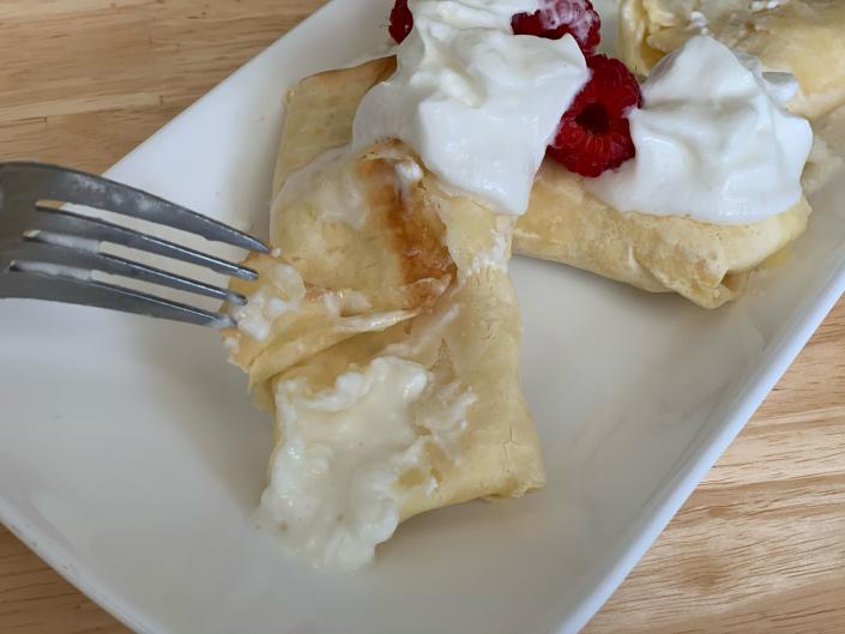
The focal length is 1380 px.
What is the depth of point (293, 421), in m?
0.258
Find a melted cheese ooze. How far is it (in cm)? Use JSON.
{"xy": [355, 457], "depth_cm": 25.6}
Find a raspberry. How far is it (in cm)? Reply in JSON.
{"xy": [598, 120], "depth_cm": 28.6}
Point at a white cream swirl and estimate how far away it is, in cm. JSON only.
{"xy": [711, 142], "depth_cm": 28.1}
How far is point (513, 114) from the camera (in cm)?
27.6
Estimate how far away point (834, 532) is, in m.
0.274
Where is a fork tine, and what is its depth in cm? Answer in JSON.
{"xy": [108, 265], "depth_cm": 25.4}
